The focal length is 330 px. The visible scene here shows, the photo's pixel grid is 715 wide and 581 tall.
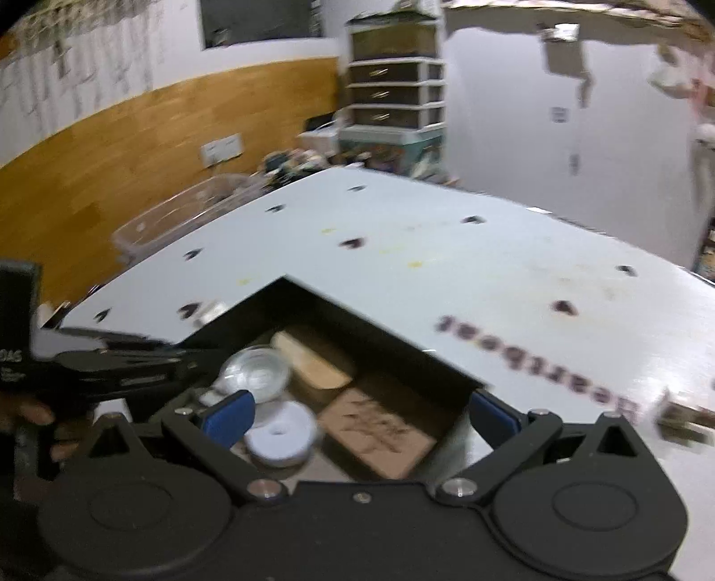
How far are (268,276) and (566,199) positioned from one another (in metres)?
1.130

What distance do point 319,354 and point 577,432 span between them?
21.9 cm

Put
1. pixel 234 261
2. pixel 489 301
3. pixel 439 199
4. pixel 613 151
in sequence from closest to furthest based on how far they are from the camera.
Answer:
pixel 489 301 → pixel 234 261 → pixel 439 199 → pixel 613 151

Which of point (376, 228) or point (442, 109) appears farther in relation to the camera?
point (442, 109)

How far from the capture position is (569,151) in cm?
93.0

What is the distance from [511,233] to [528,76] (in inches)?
35.45

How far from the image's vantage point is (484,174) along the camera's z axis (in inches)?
47.29

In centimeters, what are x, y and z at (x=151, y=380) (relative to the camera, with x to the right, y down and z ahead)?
(-13.1, 4.3, 17.1)

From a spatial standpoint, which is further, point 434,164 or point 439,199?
point 434,164

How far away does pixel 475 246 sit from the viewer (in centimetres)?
43.4

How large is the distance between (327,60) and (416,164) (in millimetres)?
726

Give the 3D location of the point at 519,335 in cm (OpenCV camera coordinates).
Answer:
(15.3, 2.6, 30.2)

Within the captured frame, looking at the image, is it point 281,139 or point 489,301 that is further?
point 281,139

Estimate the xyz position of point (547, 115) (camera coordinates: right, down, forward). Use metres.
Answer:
(0.654, -0.694, 0.912)

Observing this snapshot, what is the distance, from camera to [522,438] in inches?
2.83

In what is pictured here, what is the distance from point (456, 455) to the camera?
211 mm

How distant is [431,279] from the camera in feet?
1.252

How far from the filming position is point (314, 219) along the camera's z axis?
20.93 inches

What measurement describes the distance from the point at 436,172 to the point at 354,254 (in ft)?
3.337

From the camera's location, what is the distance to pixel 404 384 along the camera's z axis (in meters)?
0.243

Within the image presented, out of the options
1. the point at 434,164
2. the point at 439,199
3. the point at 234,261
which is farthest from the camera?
the point at 434,164

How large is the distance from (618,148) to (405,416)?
3.917 ft

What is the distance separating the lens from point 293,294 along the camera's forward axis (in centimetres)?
28.7
